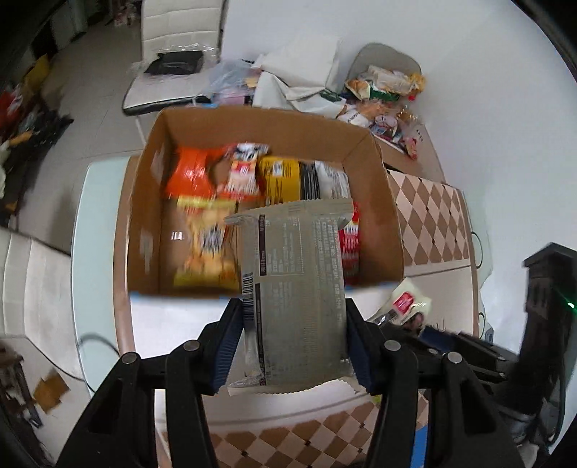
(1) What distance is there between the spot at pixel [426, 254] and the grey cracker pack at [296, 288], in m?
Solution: 0.459 m.
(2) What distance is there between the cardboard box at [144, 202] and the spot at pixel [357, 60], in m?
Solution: 0.992 m.
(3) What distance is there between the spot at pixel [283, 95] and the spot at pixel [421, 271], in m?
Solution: 0.751 m.
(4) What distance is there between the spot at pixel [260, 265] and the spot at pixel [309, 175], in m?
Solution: 0.261 m.
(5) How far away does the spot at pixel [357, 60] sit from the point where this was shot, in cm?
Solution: 68.1 cm.
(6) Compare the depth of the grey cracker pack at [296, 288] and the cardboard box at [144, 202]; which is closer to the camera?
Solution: The grey cracker pack.
